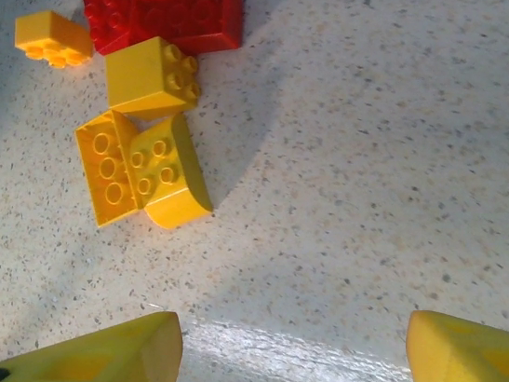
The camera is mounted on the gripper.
| the small yellow plastic brick at (47, 36) span across | 3.0 cm |
| camera depth of the small yellow plastic brick at (47, 36) | 22.3 cm |
